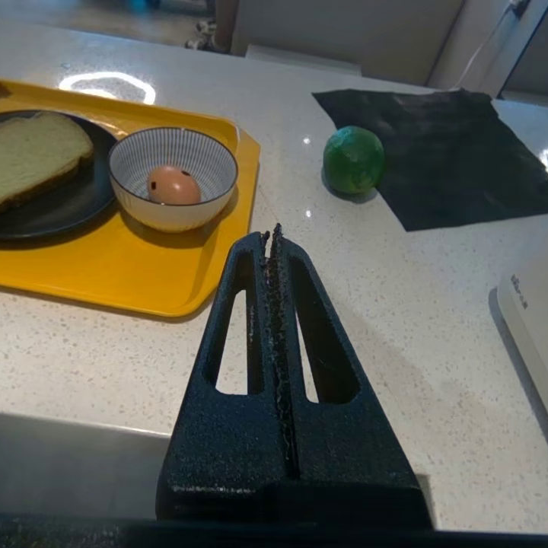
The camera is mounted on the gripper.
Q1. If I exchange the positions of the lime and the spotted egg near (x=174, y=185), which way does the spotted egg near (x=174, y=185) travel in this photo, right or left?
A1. Right.

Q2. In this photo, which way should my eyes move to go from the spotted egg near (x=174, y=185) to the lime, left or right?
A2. Right.

